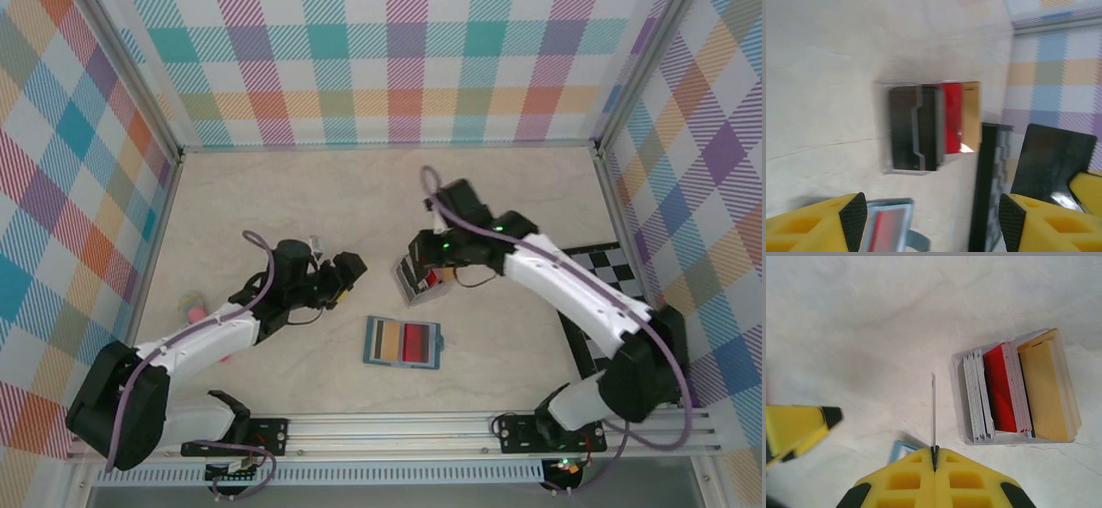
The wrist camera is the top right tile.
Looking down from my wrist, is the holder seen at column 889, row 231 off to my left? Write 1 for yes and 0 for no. 1
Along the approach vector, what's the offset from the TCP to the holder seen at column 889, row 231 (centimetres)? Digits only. 9.8
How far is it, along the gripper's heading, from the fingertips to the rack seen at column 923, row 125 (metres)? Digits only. 0.129
